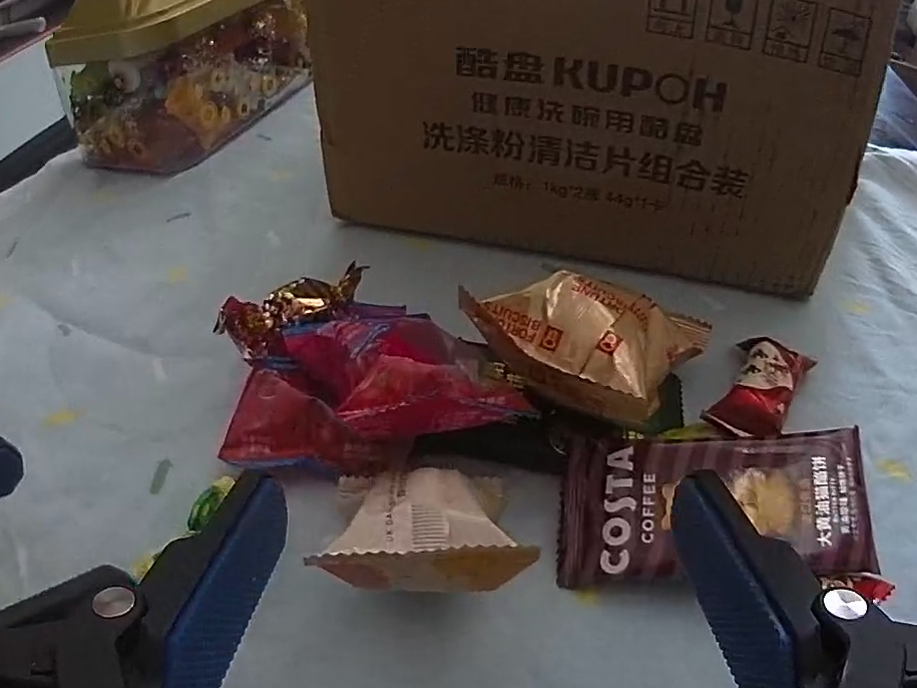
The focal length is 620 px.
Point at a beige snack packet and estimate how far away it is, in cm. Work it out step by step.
Location: (595, 345)
Edges: (550, 401), (598, 281)
Size in pixels = √((598 − 550)² + (401 − 281)²) = 129 px
True size ≈ 3.8 cm
Depth = focal length × true size / size in pixels = 620 × 3.8 / 129 = 18.3 cm
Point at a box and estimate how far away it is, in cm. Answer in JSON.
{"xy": [650, 87], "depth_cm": 21.3}
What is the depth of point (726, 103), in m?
0.207
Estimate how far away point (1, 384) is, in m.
0.216
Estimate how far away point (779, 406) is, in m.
0.187
